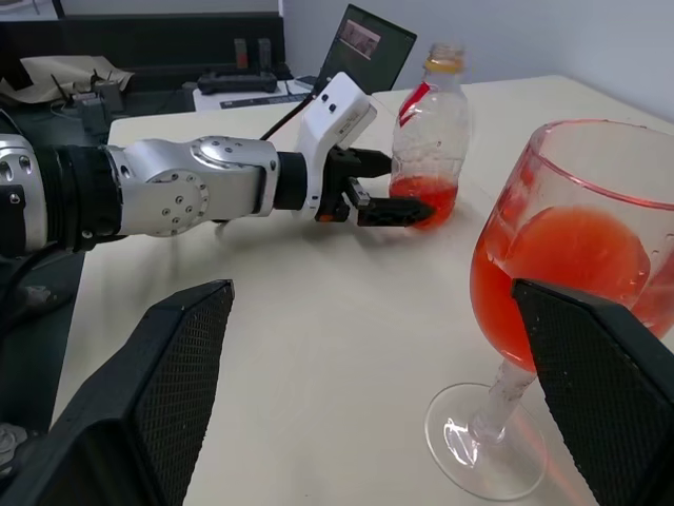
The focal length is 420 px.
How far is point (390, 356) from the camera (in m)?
0.293
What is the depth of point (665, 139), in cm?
15.6
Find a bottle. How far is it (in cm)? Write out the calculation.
Pixel: (432, 136)
Edges: (419, 198), (450, 45)
Apparent span = √((450 - 419)² + (198 - 45)²) = 156 px
Real span ≈ 12.8 cm
Distance = focal length · real span / apparent span = 420 · 12.8 / 156 = 34.5 cm
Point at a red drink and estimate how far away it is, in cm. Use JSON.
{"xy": [576, 247], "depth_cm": 14.0}
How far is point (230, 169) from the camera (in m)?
0.318
